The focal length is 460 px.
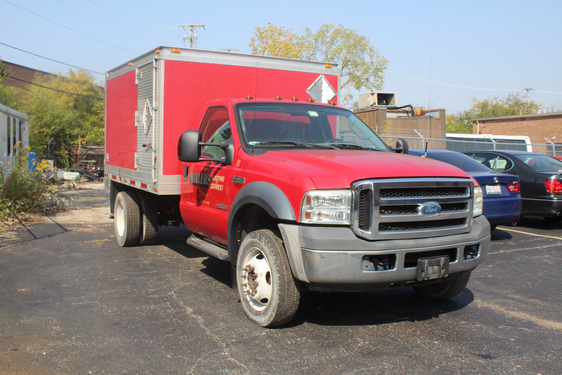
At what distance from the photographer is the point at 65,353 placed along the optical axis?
3.50 m

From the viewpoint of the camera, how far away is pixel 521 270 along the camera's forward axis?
20.5ft

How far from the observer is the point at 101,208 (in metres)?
12.9

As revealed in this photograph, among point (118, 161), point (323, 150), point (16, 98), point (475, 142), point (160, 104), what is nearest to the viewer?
point (323, 150)

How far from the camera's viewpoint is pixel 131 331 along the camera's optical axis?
3.93 metres

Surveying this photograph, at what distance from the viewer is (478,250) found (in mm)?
4008

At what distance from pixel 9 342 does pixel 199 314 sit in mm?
1564

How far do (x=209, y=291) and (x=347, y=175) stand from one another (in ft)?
7.84

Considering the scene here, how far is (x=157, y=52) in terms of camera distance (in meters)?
6.00

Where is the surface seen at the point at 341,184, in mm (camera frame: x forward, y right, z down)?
(3516, 463, -23)

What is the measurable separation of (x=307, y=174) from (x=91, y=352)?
216cm

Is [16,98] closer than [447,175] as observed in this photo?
No

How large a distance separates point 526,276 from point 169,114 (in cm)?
513

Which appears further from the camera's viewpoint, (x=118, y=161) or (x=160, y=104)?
(x=118, y=161)

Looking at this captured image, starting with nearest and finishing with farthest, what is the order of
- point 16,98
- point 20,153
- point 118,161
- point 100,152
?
point 118,161 < point 20,153 < point 100,152 < point 16,98

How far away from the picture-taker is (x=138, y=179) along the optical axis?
6.72m

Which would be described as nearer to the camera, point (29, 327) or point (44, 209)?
point (29, 327)

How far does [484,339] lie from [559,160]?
27.9ft

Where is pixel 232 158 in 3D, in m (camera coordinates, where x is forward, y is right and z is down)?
(4.68, -0.50, -0.29)

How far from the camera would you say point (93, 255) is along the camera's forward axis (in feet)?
22.6

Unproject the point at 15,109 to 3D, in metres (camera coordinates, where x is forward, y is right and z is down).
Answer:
(39.06, -22.70, -6.70)

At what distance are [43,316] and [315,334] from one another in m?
2.53

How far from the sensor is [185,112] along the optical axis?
616 cm
